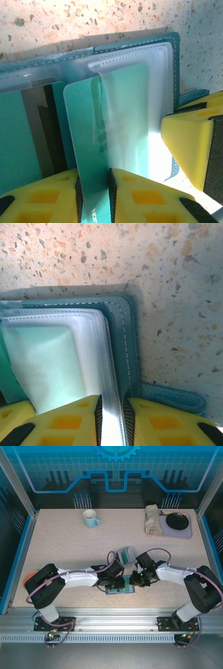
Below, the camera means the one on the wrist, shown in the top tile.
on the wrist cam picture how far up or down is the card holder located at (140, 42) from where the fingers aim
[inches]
up: 2.4 in
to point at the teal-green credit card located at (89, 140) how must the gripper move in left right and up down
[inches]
left: 0.1 in; up: 0.9 in
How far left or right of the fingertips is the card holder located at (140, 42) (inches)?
right: 0.9 in
